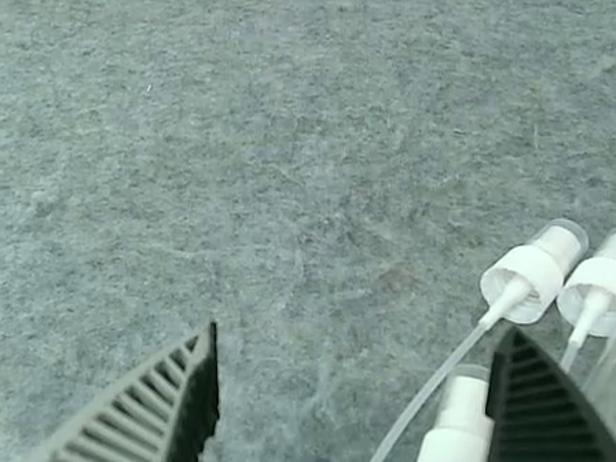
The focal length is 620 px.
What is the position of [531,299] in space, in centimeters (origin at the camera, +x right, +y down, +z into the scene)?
(6.5, 2.0, 18.4)

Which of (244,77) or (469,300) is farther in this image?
(244,77)

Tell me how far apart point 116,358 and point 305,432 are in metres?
0.063

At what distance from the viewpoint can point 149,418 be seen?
0.094m

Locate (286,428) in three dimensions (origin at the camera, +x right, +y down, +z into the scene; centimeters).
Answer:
(-0.6, 5.6, 17.6)

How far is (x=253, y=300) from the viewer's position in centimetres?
20.1

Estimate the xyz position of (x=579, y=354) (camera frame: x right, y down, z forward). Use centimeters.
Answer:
(8.1, 3.7, 18.8)

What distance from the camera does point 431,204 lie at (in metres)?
0.225

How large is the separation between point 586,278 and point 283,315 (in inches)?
3.50

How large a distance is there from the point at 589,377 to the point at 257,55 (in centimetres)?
18.5

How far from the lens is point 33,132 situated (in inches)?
9.80

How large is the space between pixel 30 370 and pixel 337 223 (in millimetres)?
110

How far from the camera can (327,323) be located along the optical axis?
0.643 ft

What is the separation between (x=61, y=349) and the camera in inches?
7.52

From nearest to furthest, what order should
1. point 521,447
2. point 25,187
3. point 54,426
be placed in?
1. point 521,447
2. point 54,426
3. point 25,187

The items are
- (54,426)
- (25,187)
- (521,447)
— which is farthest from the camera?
(25,187)

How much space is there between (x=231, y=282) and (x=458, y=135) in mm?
108

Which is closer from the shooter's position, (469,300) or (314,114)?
(469,300)

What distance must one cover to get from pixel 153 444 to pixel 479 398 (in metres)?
0.106

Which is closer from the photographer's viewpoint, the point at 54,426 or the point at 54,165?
the point at 54,426

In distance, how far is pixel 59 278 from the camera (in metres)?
0.207

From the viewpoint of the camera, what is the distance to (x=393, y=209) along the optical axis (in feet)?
0.732

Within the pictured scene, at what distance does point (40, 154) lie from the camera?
241 millimetres
